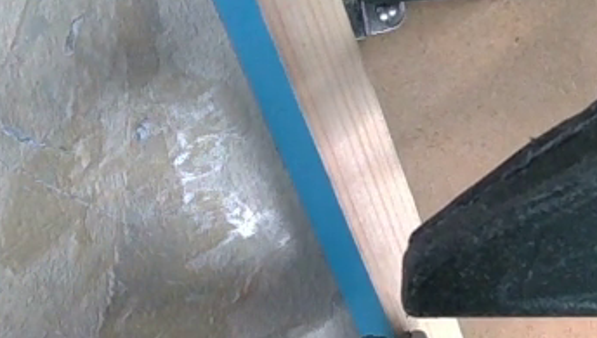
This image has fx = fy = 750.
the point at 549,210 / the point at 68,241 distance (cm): 9.1
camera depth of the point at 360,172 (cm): 13.7
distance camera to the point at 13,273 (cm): 13.4
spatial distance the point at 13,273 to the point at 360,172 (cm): 6.1
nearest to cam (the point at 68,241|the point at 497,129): point at 68,241
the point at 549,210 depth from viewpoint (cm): 7.3
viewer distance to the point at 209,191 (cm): 14.5
